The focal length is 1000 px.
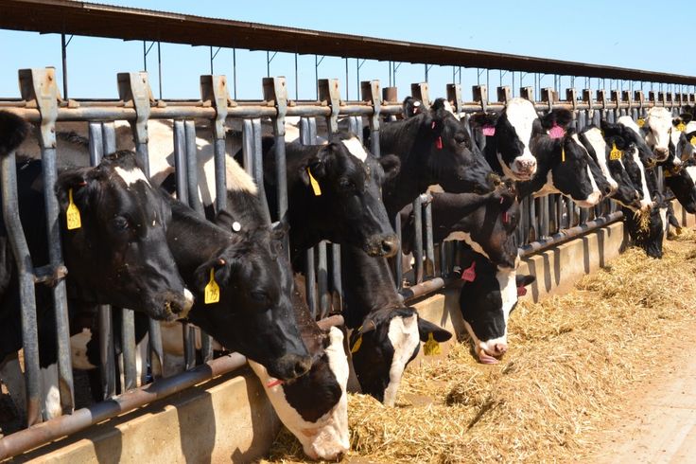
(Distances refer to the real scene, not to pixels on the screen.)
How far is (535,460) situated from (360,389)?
1.87 meters

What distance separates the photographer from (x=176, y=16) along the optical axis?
1164 cm

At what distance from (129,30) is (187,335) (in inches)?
290

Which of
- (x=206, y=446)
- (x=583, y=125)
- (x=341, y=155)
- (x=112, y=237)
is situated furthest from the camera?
(x=583, y=125)

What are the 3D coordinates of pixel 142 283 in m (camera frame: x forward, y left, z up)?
(5.01, 1.03, -0.26)

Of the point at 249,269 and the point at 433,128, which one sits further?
the point at 433,128

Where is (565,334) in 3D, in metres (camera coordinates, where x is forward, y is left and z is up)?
(9.34, -2.03, -0.96)

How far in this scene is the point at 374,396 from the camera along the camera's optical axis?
24.5 ft

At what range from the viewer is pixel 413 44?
15383mm

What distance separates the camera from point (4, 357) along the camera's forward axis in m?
5.56

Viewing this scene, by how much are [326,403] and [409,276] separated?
3832 millimetres

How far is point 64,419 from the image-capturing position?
4941 mm

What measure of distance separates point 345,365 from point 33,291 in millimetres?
2240

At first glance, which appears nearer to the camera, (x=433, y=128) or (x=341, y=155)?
(x=341, y=155)

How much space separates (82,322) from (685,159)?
46.9 ft

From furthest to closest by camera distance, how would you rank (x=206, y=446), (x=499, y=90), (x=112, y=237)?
1. (x=499, y=90)
2. (x=206, y=446)
3. (x=112, y=237)

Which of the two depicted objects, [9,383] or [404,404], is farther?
[404,404]

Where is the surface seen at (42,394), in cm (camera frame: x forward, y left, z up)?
(519, 159, -84)

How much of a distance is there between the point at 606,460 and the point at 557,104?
8.31 meters

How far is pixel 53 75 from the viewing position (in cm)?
495

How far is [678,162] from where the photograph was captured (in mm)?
17312

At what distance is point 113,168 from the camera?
200 inches

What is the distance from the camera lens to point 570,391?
7.36 m
